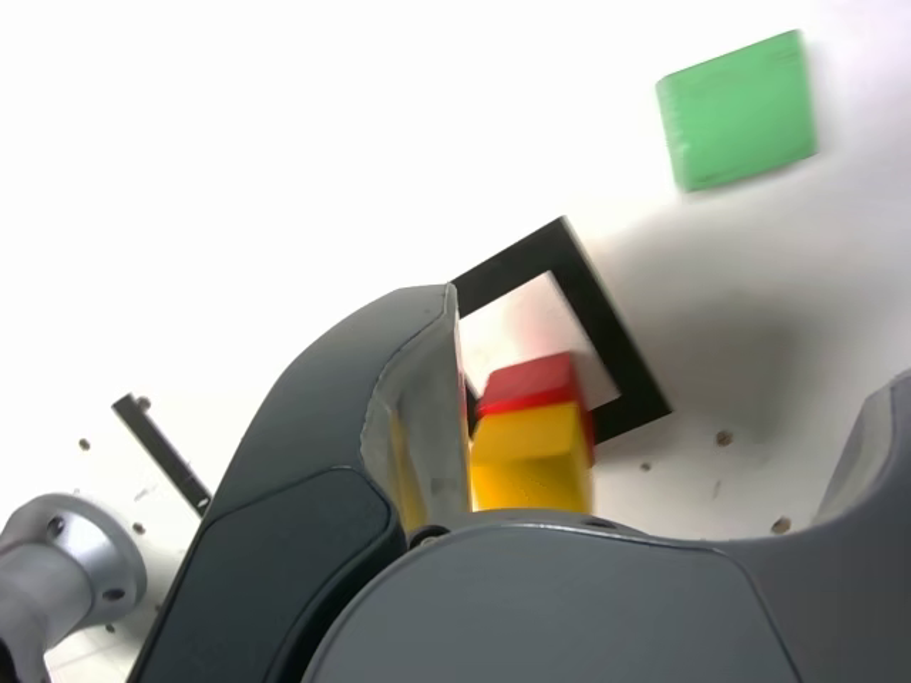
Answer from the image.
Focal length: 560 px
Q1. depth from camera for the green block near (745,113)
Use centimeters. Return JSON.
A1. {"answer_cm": 18.2}

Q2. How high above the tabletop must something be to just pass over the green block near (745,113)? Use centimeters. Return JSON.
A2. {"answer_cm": 3.9}

